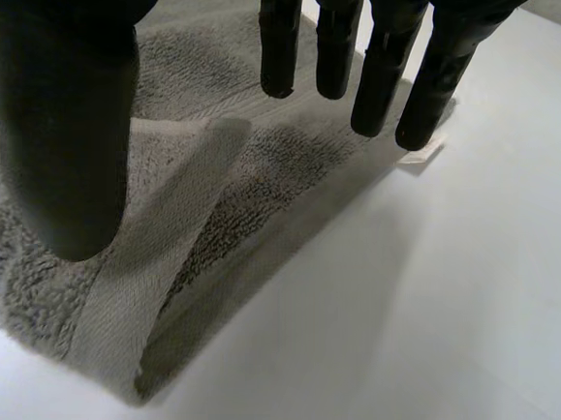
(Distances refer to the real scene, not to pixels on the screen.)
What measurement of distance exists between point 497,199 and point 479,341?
4.03 inches

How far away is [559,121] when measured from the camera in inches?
12.55

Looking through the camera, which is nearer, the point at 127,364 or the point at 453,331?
the point at 127,364

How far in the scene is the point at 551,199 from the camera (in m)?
0.246

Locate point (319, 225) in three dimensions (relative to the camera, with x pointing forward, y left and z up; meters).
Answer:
(0.188, -0.019, -0.007)

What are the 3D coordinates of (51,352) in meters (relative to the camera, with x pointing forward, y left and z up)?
(0.127, 0.079, -0.049)

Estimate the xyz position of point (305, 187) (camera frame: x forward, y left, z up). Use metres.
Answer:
(0.199, -0.013, 0.012)

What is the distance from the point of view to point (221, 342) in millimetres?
143

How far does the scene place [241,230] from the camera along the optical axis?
17.1 centimetres

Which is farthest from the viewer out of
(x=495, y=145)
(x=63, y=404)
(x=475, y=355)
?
(x=495, y=145)

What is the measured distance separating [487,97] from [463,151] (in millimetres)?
92

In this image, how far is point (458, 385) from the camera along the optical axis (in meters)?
0.153

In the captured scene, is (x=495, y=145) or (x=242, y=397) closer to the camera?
(x=242, y=397)

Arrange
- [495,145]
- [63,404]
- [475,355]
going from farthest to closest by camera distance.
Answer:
[495,145] → [475,355] → [63,404]

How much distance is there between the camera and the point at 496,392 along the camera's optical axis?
0.155m

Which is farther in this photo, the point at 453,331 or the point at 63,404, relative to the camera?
the point at 453,331

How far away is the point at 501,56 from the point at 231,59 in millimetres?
295

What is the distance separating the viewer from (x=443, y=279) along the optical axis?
0.186m

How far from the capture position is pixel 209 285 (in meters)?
0.153

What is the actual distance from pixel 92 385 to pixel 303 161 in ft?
0.468

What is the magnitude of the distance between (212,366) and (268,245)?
5.7 cm

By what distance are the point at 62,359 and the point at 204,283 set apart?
56mm

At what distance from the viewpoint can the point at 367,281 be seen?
0.575ft
